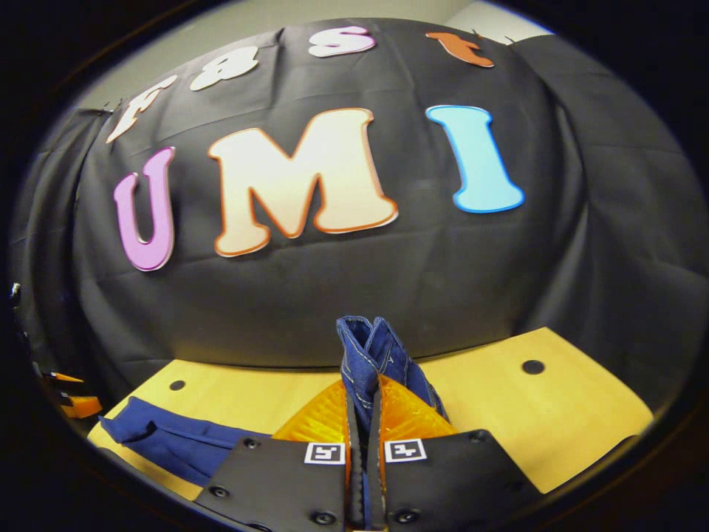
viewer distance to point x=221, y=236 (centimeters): 47
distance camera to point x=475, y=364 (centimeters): 51
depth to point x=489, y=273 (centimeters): 50
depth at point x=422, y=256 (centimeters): 49
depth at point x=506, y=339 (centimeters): 57
